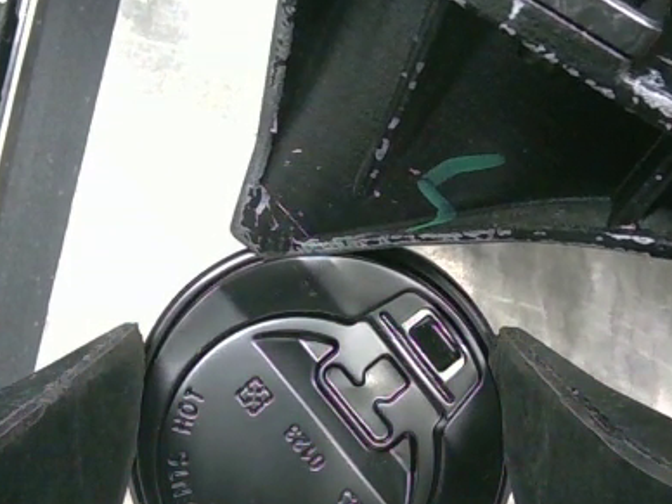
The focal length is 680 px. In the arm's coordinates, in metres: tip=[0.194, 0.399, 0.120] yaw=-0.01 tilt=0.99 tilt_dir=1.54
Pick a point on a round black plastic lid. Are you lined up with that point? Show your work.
Round black plastic lid: at (321, 487)
Going straight down, the gripper lands at: (319, 344)
Gap right in the picture ≈ 0.000 m
Gap up in the picture ≈ -0.030 m
Picture right, in the arm's axes = (cos(yaw), sin(yaw)) = (cos(-0.01), sin(-0.01)) = (1.000, -0.010)
Picture up, in the arm's axes = (-sin(yaw), cos(yaw)) = (0.010, 1.000)
Move = gap right × picture right + gap up × picture up = 0.000 × (1.000, -0.010) + (-0.030) × (0.010, 1.000) = (0.000, -0.030) m
New position = tip + move = (0.194, 0.399) + (0.000, -0.030) = (0.194, 0.369) m
Distance to move = √(0.000² + (-0.030)²) = 0.030 m
Lined up (within 0.02 m)? 0.030 ≥ 0.02, so no
